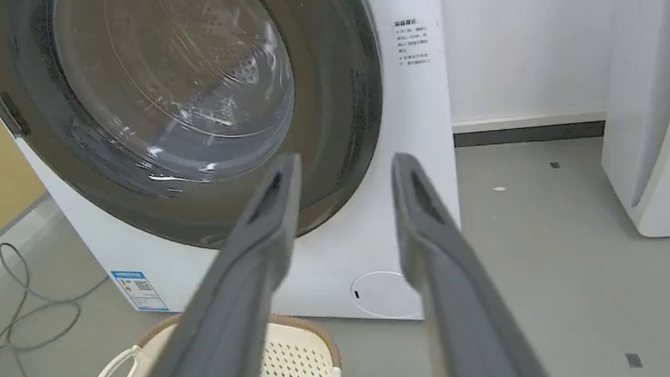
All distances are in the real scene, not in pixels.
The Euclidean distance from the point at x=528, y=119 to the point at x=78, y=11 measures 0.887 m.
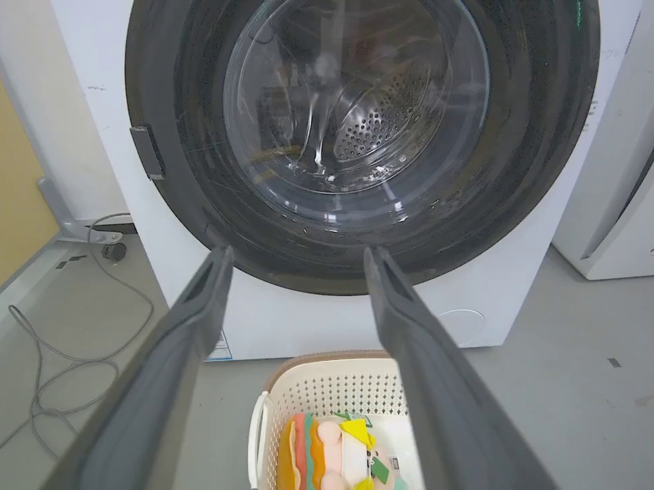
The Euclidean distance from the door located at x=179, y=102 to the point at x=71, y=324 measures 0.723 m.
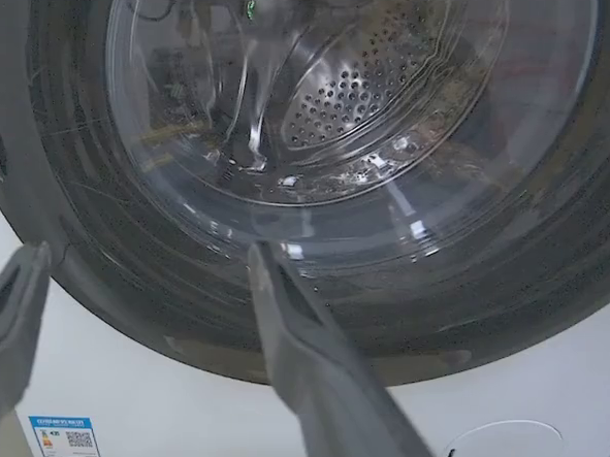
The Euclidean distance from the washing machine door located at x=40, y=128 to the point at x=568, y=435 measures 0.557 m.
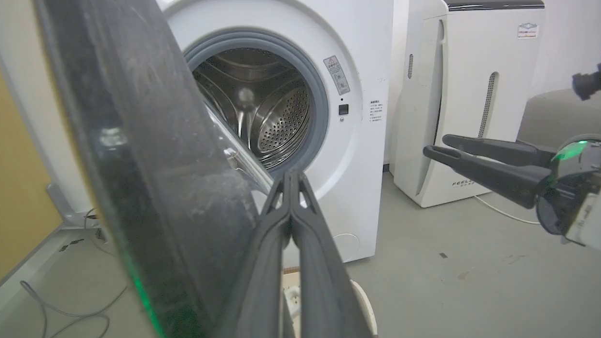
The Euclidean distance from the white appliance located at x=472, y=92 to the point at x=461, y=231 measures 0.461 m.
